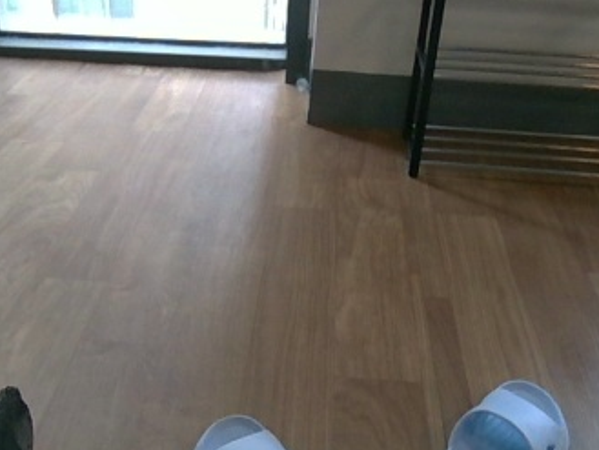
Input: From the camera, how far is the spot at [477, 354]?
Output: ~0.862m
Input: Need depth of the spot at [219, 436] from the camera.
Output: ~0.715m
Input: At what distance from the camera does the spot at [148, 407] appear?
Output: ~0.765m
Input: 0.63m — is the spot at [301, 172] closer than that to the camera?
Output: no
